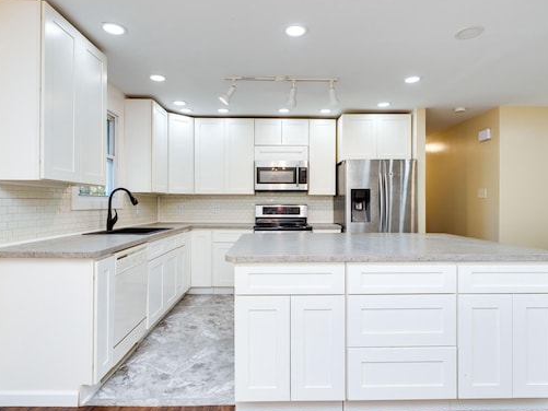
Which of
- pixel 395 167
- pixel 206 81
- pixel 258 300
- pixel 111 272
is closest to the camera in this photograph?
pixel 258 300

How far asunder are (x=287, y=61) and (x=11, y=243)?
237 centimetres

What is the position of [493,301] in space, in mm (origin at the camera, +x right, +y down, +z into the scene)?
(1233, 536, 1815)

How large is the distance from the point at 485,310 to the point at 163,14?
2.60 metres

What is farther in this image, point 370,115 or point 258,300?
point 370,115

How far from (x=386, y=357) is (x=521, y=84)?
3.01m

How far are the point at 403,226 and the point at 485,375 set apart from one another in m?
2.27

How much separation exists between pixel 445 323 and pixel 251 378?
3.68 ft

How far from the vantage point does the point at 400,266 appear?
5.89 ft

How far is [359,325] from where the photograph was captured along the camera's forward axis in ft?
5.88

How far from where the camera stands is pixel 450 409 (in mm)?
1860

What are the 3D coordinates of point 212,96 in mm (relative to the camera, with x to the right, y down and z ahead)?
(-679, -1206, 3545)

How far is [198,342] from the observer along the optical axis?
277 cm

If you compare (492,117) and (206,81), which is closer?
(206,81)

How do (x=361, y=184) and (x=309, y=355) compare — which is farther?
(x=361, y=184)

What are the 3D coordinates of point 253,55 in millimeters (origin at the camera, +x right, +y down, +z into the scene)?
(-165, -1194, 2538)

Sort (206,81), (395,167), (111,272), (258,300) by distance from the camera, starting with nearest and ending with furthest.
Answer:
(258,300) → (111,272) → (206,81) → (395,167)

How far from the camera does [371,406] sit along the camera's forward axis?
6.06 feet

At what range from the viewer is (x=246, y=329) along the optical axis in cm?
177

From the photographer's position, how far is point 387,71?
2.86 m

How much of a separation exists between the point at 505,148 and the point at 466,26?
7.75 ft

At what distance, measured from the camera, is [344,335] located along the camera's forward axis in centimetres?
179

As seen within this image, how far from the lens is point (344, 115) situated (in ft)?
13.5
